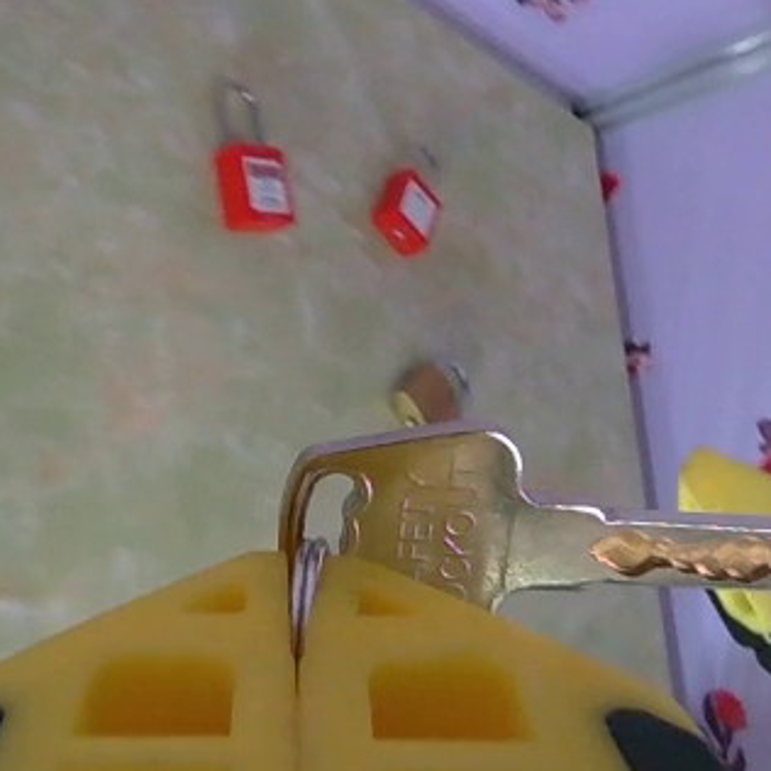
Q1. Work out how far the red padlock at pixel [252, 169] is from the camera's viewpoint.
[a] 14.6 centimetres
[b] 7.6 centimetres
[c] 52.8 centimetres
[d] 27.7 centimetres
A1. [c] 52.8 centimetres

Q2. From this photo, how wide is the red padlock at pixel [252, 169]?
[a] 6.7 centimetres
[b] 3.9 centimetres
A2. [b] 3.9 centimetres

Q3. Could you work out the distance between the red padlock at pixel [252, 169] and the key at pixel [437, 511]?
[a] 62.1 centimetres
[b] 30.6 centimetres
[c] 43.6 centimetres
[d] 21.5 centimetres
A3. [c] 43.6 centimetres

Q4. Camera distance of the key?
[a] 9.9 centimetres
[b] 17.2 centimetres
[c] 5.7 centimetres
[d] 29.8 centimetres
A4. [a] 9.9 centimetres

